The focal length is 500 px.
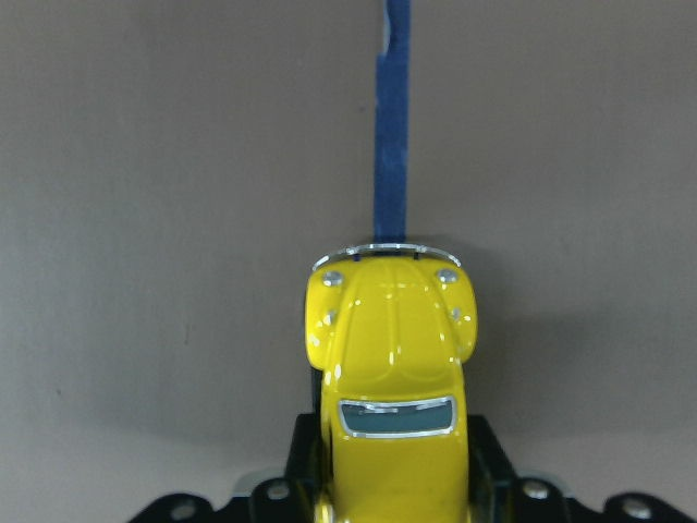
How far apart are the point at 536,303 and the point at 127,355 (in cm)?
13.2

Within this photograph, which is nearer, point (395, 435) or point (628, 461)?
point (395, 435)

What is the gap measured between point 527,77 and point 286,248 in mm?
91

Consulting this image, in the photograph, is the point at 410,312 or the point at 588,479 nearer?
the point at 410,312

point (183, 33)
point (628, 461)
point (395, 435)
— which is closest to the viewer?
point (395, 435)

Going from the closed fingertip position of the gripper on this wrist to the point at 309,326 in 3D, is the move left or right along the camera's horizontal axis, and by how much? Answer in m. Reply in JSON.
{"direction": "left", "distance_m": 0.024}

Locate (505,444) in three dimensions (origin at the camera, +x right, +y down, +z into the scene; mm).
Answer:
(51, 60, 168)

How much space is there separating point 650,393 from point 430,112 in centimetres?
11.8

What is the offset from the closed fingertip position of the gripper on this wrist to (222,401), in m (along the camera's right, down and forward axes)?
(-0.054, -0.013, 0.003)

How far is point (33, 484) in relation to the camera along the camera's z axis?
0.538 feet

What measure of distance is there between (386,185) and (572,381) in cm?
8.9

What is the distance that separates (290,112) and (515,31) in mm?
72

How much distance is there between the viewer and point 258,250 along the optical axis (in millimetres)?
157

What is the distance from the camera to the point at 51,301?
0.157 metres

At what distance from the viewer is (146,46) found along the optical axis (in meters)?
0.149

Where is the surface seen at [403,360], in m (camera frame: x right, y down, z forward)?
(0.014, 0.025, 0.133)

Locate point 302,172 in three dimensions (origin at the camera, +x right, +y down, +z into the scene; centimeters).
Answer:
(-1.5, -2.8, 15.5)

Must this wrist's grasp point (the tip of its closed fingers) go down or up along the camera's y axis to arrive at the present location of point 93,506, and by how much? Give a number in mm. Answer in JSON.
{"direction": "down", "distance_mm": 22}

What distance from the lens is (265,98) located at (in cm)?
15.2

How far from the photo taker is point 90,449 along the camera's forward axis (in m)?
0.163

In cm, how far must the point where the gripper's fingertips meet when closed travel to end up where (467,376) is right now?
3.3

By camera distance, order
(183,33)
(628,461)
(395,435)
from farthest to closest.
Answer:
(628,461) → (183,33) → (395,435)

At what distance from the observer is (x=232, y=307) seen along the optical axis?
15.9 centimetres

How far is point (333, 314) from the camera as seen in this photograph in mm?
139

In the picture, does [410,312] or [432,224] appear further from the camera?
[432,224]

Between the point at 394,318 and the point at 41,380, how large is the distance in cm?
11.5

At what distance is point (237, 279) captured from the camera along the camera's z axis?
15.8cm
